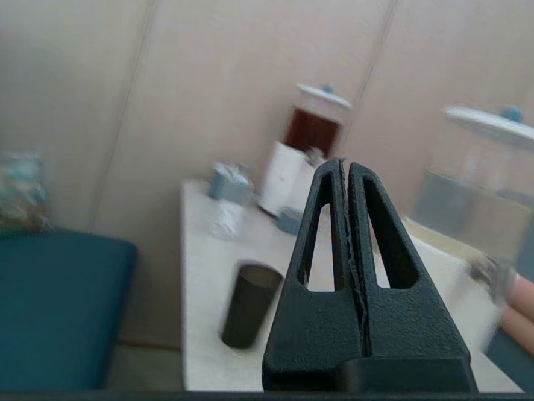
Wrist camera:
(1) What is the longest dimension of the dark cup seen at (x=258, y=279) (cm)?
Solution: Based on the photo, the length of the dark cup seen at (x=258, y=279) is estimated at 13.3 centimetres.
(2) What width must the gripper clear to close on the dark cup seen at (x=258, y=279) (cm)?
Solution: The dark cup seen at (x=258, y=279) is roughly 5.7 centimetres across.
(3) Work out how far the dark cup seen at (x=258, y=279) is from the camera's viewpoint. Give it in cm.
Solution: From the lens, the dark cup seen at (x=258, y=279) is about 62.9 centimetres away.
